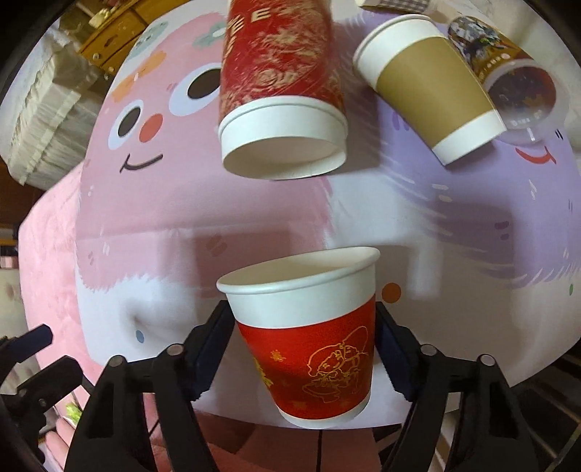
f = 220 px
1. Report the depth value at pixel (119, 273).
Close to 0.161m.
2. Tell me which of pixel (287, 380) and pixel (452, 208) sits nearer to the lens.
Pixel (287, 380) is the nearer one.
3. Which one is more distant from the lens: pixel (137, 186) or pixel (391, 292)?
Pixel (137, 186), it's more distant.
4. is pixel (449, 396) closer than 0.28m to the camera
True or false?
True
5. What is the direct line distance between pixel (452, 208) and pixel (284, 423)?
About 0.199m.
